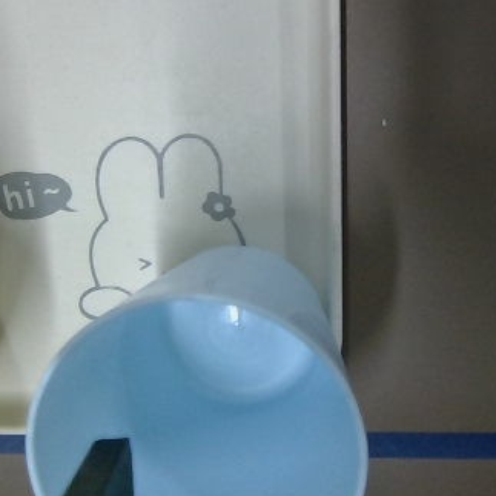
the light blue cup separation from fingertips ... 94 millimetres
